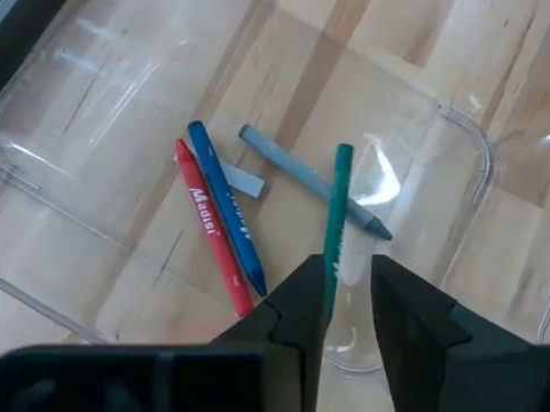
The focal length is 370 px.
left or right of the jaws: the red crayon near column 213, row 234 left
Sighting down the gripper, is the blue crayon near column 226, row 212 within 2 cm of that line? no
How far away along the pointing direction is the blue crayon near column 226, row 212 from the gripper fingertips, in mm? 64 mm
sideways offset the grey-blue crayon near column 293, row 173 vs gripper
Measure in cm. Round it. left by 2 cm
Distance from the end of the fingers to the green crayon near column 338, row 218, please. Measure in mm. 62 mm
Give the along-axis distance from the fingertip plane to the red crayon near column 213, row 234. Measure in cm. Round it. 6 cm
